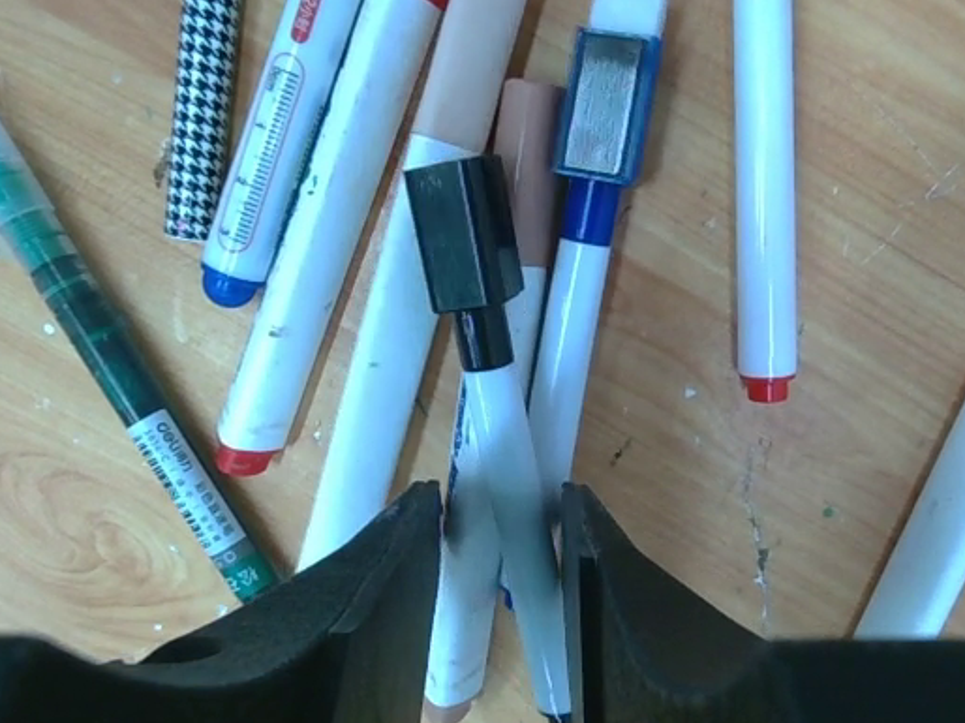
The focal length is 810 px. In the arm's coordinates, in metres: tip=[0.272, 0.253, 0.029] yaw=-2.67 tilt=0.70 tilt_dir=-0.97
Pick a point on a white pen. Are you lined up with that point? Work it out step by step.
White pen: at (500, 423)
Going straight down, the gripper lands at: (499, 503)
Offset right in the image: about 0.002 m
Offset up in the image: about 0.017 m
Image right, in the arm's axes = (cos(yaw), sin(yaw)) = (cos(-2.67), sin(-2.67)) = (-0.891, -0.454)
Image up, in the arm's axes = (-sin(yaw), cos(yaw)) = (0.454, -0.891)
Move = offset right * image right + offset up * image up = 0.002 * (-0.891, -0.454) + 0.017 * (0.454, -0.891) = (0.006, -0.016) m
Goal = tip + move = (0.272, 0.253) + (0.006, -0.016) = (0.278, 0.237) m
Length of the move = sqrt(0.006^2 + (-0.016)^2) = 0.017 m
Lined up (within 0.02 m)? 0.017 < 0.02, so yes
